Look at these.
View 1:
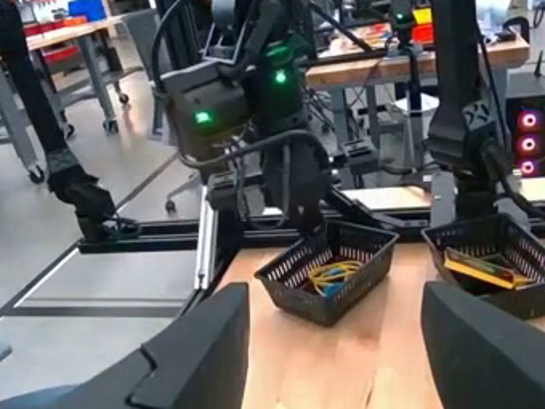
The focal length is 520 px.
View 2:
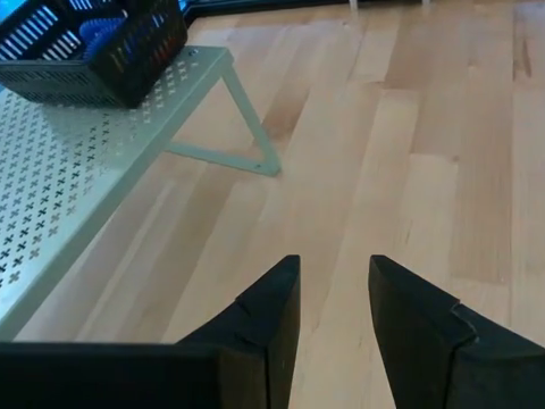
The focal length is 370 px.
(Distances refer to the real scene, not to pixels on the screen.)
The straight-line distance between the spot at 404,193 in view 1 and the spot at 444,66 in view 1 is 28.5 centimetres.
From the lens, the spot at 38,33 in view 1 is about 451.4 centimetres away.
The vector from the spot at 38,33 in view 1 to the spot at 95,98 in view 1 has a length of 93.1 centimetres.
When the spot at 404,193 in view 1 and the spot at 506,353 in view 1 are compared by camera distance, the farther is the spot at 404,193 in view 1.
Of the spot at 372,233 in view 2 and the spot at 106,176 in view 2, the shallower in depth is the spot at 106,176 in view 2.
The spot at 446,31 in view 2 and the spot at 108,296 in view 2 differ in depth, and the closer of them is the spot at 108,296 in view 2.
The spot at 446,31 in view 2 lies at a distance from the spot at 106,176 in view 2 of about 45.1 centimetres.
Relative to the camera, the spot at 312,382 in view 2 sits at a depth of 28.0 centimetres.
